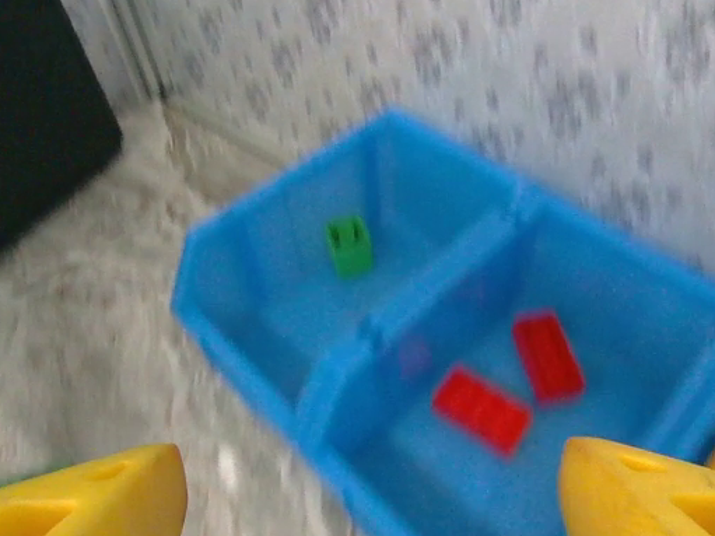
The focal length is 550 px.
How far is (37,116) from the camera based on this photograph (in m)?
0.509

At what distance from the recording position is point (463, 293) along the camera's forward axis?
35.8 cm

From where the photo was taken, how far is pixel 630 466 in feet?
0.260

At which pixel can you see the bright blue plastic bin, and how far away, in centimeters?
(248, 337), 45.2 centimeters

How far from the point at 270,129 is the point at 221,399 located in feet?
1.115

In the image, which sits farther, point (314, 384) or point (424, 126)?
point (424, 126)

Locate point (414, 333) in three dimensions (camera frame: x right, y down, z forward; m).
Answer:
(0.035, 0.040, 0.336)

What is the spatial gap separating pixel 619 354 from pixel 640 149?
0.494ft

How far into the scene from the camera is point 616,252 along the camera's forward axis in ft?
1.162

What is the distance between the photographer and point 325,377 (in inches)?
12.20

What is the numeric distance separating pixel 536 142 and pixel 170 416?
34.4 centimetres

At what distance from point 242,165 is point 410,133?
9.09 inches

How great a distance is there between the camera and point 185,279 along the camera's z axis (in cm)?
39.2

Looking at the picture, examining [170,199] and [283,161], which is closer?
[170,199]

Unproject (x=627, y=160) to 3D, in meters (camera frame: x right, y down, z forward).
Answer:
(0.182, -0.073, 0.362)

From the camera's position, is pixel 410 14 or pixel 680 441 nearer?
pixel 680 441

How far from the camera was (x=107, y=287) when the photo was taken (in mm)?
501

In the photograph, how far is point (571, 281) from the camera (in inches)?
15.70
